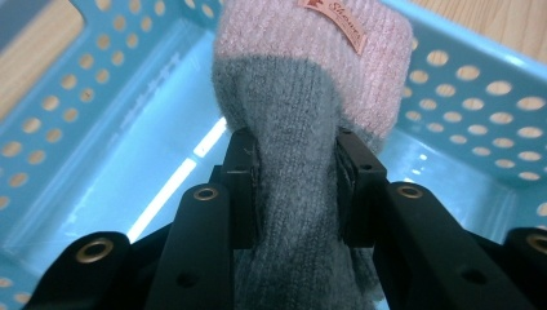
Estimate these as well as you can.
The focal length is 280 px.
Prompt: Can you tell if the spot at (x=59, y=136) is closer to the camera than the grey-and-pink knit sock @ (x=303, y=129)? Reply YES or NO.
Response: NO

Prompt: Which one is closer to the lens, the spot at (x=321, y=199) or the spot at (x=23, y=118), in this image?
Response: The spot at (x=321, y=199)

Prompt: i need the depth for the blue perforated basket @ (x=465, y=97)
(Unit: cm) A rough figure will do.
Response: Approximately 14 centimeters

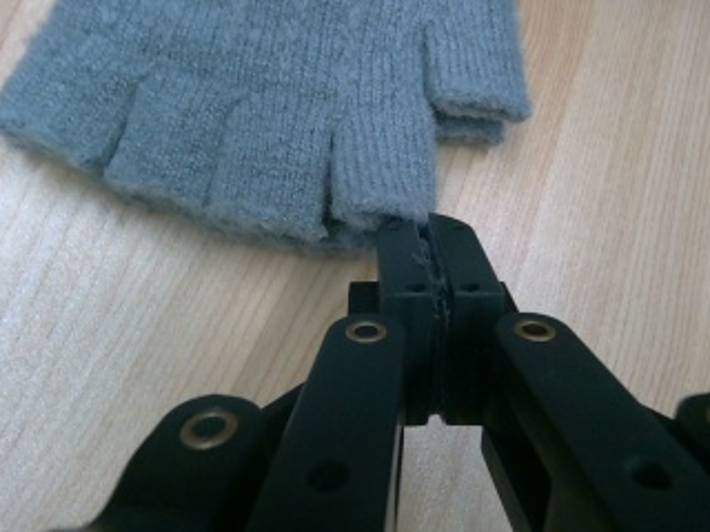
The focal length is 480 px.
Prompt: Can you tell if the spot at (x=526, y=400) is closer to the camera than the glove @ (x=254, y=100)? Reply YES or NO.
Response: YES

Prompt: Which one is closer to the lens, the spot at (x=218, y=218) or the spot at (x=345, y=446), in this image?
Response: The spot at (x=345, y=446)

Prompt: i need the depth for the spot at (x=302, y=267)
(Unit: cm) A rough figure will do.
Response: Approximately 12 centimeters

